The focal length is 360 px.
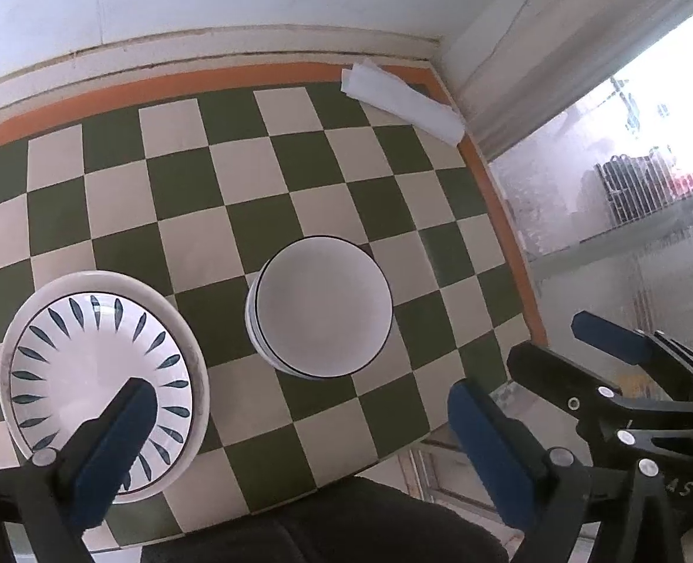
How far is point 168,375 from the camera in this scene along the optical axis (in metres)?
0.274

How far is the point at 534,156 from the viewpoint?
1.880 ft

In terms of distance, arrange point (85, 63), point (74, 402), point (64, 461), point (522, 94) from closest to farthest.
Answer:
point (64, 461), point (74, 402), point (85, 63), point (522, 94)

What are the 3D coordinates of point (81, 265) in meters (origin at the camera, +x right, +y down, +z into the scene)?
(-0.261, -0.015, 0.287)

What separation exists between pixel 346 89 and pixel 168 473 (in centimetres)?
50.5

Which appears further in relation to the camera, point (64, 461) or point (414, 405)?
point (414, 405)

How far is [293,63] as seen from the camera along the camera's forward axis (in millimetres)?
446

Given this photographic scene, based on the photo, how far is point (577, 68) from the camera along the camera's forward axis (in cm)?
41.2

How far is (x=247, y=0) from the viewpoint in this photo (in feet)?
1.106

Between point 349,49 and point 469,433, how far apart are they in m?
0.567

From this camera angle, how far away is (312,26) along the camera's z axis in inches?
16.65

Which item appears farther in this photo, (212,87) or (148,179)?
(212,87)

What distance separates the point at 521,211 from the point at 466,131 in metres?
0.203

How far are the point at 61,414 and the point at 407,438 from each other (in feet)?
1.190

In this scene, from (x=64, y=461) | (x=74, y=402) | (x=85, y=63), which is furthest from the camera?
(x=85, y=63)

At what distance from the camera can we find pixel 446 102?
54.9 centimetres

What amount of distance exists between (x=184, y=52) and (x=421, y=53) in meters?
0.407

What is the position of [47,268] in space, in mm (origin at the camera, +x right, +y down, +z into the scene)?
(-298, -11, 270)

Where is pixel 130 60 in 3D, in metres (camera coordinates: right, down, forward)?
(-0.266, -0.285, 0.335)

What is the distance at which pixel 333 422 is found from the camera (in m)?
0.355

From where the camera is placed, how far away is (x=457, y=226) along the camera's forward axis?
1.590ft

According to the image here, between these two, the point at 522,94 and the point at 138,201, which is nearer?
the point at 138,201

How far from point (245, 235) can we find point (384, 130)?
0.255 m
